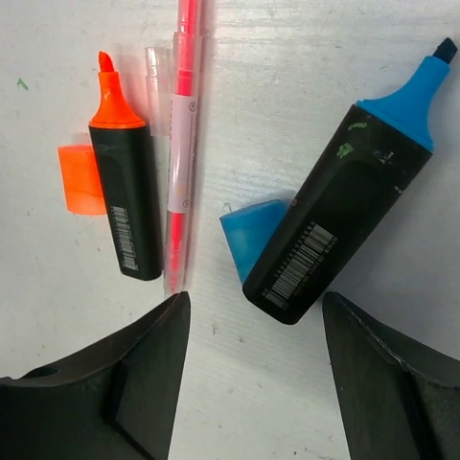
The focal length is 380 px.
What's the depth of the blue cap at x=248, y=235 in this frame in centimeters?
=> About 14.1 cm from the camera.
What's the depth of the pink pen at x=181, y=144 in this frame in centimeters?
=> About 14.8 cm from the camera.
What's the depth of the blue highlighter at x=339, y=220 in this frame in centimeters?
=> About 11.5 cm from the camera.
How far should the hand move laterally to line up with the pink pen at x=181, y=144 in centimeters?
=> Estimate: 3.0 cm left.
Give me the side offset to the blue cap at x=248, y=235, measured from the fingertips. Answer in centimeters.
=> Probably 0.3 cm left.
